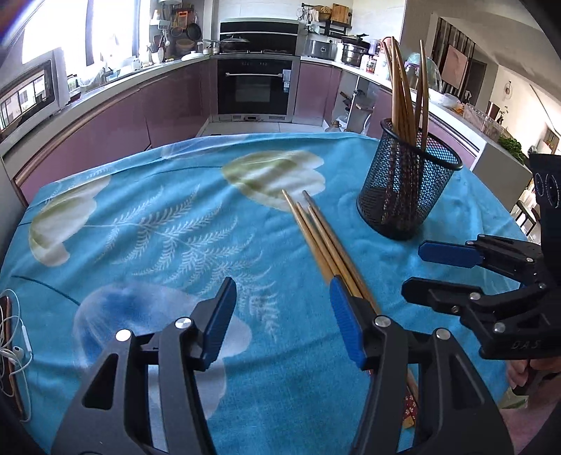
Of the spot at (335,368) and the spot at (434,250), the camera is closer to the spot at (335,368).
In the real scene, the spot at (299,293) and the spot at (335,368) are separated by 6.4cm, point to point.
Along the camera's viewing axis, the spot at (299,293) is 15.9cm out.
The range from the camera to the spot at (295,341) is 13.3cm.
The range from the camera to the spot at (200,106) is 175.1cm.
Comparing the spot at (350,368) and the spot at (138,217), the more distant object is the spot at (138,217).
